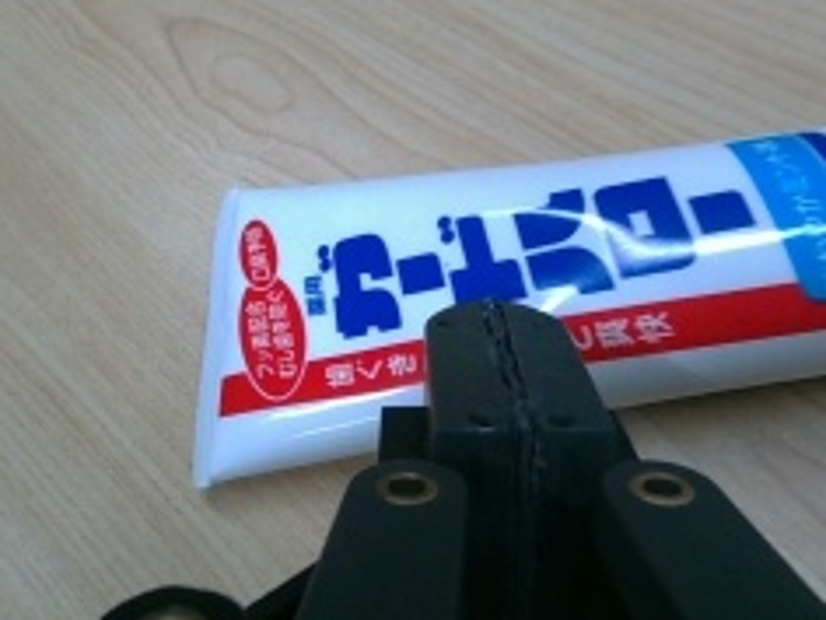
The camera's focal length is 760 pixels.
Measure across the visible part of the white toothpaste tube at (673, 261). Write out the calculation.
True span: about 4.0 cm
Edge pixels: (655, 152), (696, 393)
Span in the image = sqrt((696 - 655)^2 + (393 - 152)^2) = 244 px
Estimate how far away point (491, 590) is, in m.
0.077
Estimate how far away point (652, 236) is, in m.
0.116
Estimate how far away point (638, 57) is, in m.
0.171
